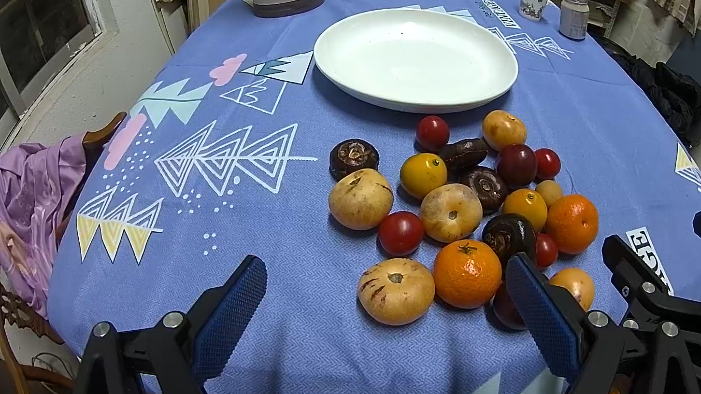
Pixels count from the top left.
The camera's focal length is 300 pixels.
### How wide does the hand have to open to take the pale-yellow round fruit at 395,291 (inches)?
about 1.8 in

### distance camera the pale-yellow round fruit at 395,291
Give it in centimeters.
about 16.2 cm

